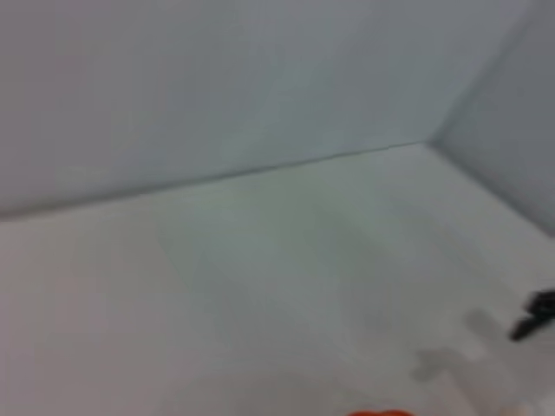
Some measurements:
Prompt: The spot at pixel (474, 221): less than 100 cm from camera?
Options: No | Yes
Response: Yes

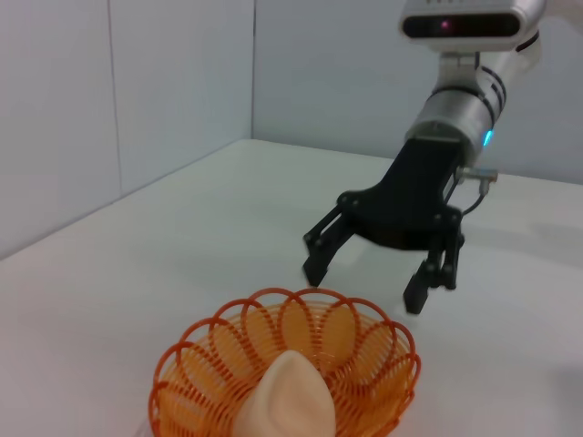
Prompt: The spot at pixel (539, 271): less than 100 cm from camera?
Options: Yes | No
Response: Yes

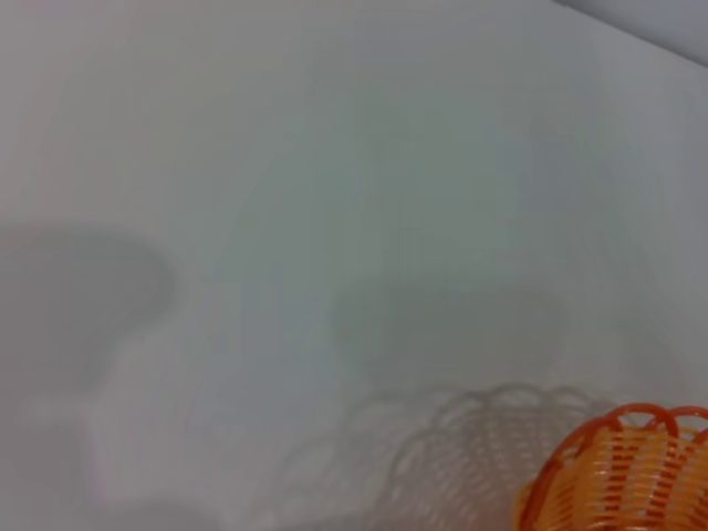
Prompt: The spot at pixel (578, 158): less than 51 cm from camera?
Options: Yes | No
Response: Yes

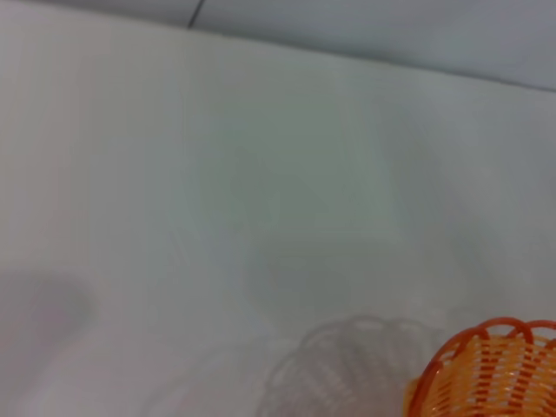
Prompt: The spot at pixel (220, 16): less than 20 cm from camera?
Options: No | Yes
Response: No

